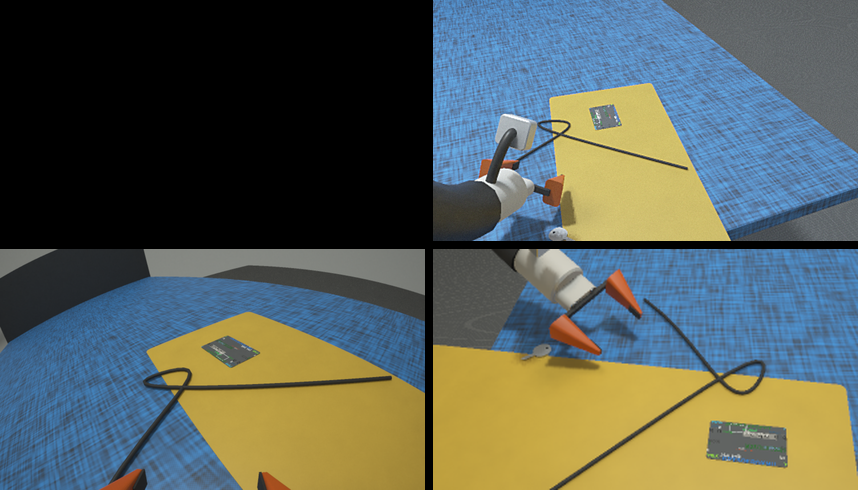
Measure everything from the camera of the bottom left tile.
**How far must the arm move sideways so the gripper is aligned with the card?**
3.0 centimeters right

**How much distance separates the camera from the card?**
32.4 centimeters

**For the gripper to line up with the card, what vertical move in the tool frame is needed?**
7.0 centimeters up

